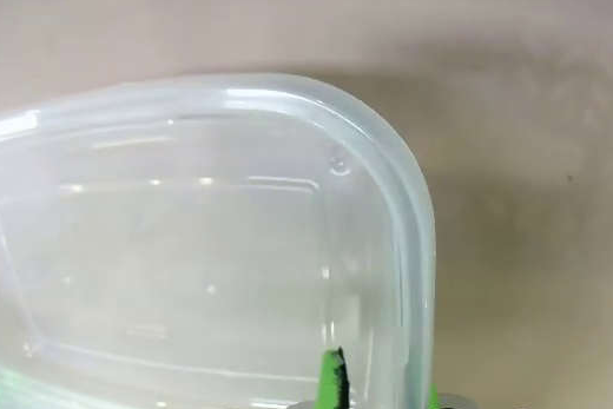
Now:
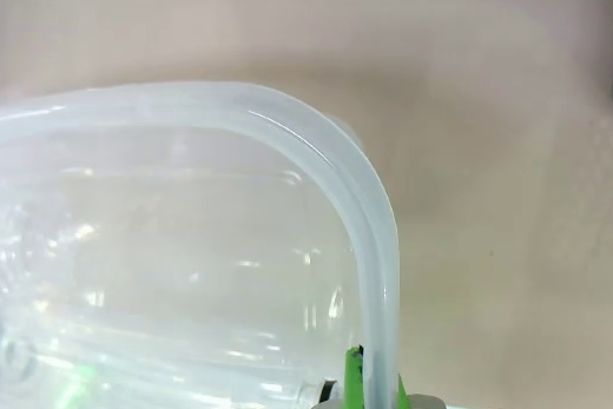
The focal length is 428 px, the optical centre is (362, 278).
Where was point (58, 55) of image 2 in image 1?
out of view
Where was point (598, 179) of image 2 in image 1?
[292, 22]
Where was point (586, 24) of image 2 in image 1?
out of view
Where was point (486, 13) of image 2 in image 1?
out of view
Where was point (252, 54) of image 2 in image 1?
out of view
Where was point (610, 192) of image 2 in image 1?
[322, 38]
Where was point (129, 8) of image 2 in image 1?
out of view
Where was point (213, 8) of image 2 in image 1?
out of view
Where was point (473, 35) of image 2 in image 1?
out of view
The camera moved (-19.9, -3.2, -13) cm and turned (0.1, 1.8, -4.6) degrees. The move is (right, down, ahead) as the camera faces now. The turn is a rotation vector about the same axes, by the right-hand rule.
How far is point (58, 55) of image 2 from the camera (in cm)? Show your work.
Match in image 1: out of view, so can't triangulate
Depth by eye ≈ 27.8 cm
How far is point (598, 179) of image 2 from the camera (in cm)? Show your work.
Match in image 1: (292, 22)
Lens distortion: too large to triangulate
Depth by eye ≈ 27.8 cm
